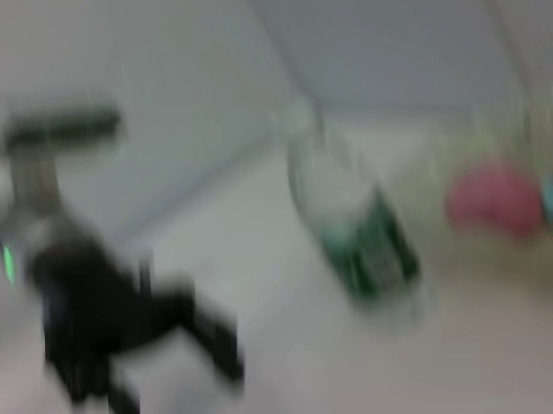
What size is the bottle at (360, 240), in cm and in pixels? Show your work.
True span ≈ 15.3 cm
Endpoints: (292, 117), (399, 309)
Apparent span = √((399 - 292)² + (309 - 117)²) = 220 px
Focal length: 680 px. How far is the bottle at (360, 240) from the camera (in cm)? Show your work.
Depth = focal length · true span / apparent span = 680 · 15.3 / 220 = 47.3 cm
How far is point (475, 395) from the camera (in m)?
0.373
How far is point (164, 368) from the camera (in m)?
0.548
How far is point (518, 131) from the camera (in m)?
0.570
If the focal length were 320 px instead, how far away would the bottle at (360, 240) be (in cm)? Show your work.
Depth = focal length · true span / apparent span = 320 · 15.3 / 220 = 22.3 cm
